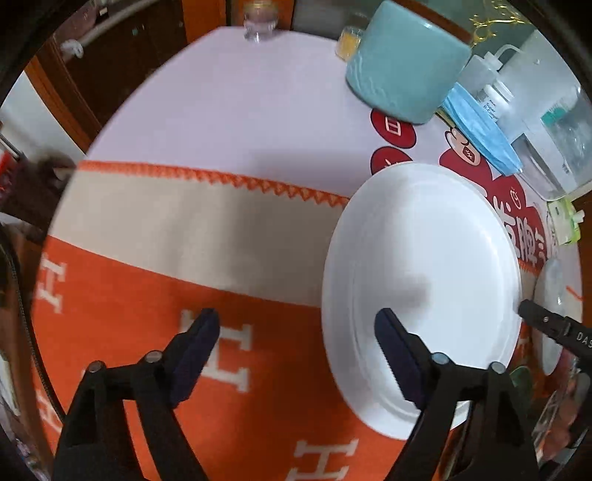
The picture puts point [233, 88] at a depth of 6.1 inches.
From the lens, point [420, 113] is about 6.2 inches away.
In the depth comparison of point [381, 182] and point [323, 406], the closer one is point [323, 406].
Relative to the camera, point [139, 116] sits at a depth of 5.4 inches.
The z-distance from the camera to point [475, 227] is 5.9 inches.
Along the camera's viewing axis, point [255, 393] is 4.0 inches out.
